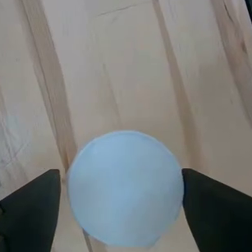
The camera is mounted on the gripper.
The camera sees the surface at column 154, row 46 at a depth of 18.0 centimetres.
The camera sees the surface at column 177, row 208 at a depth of 10.7 centimetres.
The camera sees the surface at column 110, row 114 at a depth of 17.4 centimetres.
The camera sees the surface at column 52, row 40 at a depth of 17.1 centimetres.
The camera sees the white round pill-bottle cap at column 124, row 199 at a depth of 10.4 centimetres.
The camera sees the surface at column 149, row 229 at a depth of 10.4 centimetres.
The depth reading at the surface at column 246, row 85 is 18.7 centimetres.
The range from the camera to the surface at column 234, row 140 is 18.4 centimetres.
